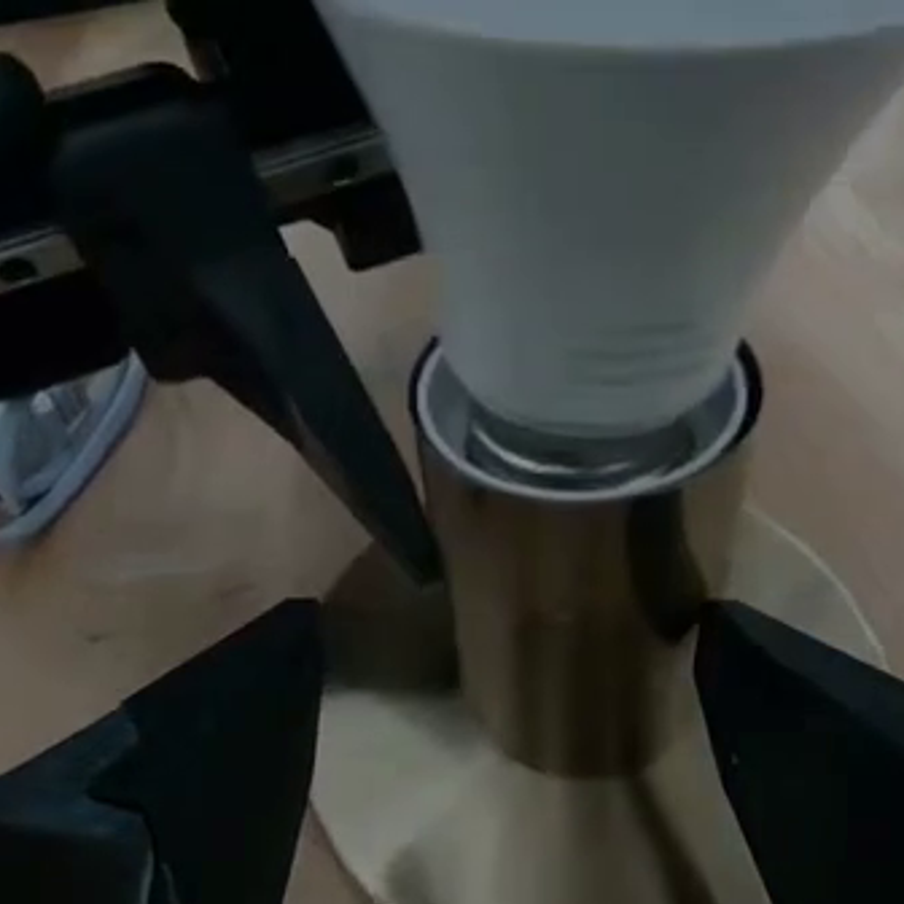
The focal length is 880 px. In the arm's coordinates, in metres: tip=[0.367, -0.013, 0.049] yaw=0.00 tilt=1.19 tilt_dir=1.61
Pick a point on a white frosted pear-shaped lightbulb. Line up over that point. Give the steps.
White frosted pear-shaped lightbulb: pixel (622, 133)
Going straight down, the gripper lands at: (511, 638)
Offset right in the picture: about 0.010 m
Offset up in the picture: about -0.010 m, after correcting for the viewing angle (in raw pixels, the point is above the landing spot)
Picture right, in the arm's axes = (cos(yaw), sin(yaw)) = (cos(0.00), sin(0.00)) = (1.000, 0.000)
Picture up, in the arm's axes = (-sin(yaw), cos(yaw)) = (0.000, 1.000)
Move = offset right * picture right + offset up * picture up = 0.010 * (1.000, 0.000) + (-0.010) * (0.000, 1.000) = (0.010, -0.010) m
Goal = tip + move = (0.367, -0.013) + (0.010, -0.010) = (0.377, -0.023) m
Distance to move = sqrt(0.010^2 + (-0.010)^2) = 0.014 m
Already lined up (within 0.02 m)? 0.014 < 0.02, so yes
